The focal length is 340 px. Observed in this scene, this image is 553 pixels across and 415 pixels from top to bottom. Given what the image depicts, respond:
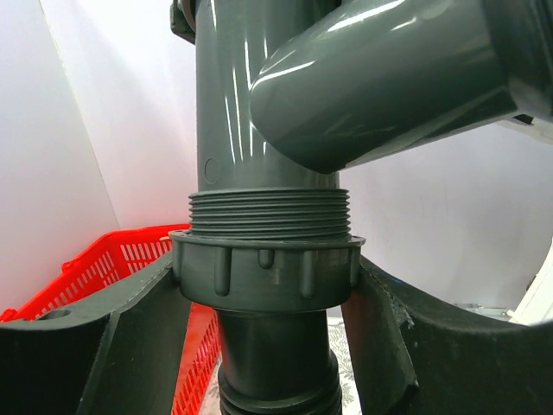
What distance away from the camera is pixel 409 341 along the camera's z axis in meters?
0.071

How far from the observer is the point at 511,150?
59.0cm

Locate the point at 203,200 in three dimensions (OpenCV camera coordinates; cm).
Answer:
(-2.1, -0.3, 10.7)

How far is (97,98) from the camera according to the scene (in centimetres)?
72.5

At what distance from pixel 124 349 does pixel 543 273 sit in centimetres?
48.5

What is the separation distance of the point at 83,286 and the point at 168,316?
72.3 centimetres

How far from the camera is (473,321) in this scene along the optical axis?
2.72 inches

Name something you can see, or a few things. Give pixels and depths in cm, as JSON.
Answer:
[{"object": "ridged collar nut", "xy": [263, 271], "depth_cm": 9.4}]

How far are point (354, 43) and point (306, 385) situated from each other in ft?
0.339

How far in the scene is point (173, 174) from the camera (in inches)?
29.99

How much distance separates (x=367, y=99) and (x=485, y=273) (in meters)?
0.764

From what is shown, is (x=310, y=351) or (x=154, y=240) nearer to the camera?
(x=310, y=351)

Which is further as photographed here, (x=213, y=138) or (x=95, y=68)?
(x=95, y=68)

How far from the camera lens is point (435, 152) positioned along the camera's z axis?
620 millimetres

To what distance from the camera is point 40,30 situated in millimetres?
661

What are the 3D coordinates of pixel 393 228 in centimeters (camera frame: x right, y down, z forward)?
(25.6, 3.7, 69.9)

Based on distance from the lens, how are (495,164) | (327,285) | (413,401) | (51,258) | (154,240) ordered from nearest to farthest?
(413,401), (327,285), (495,164), (51,258), (154,240)

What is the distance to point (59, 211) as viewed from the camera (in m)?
0.702
